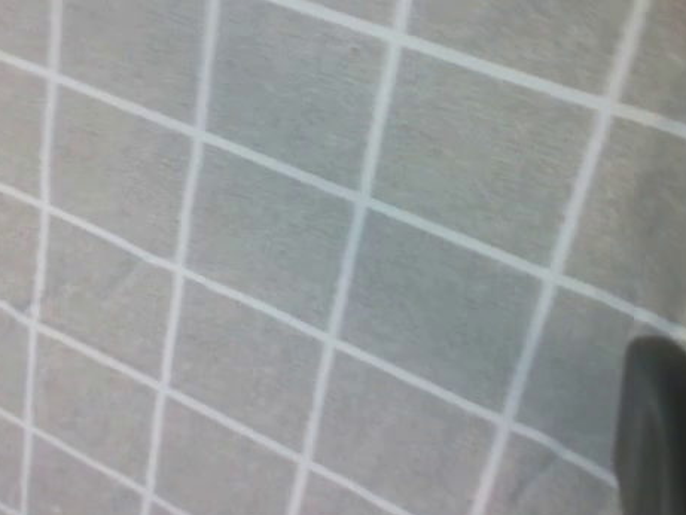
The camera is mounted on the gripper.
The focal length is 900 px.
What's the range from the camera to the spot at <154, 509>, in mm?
Maybe 290 millimetres.

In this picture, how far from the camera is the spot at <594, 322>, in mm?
Estimated at 200 millimetres.

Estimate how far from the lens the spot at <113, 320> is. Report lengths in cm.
The spot at <113, 320> sits about 27.5 centimetres away.

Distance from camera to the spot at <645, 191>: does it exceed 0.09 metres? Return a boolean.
True

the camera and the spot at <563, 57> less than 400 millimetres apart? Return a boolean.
True

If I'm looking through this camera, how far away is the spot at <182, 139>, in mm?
About 242 millimetres from the camera.

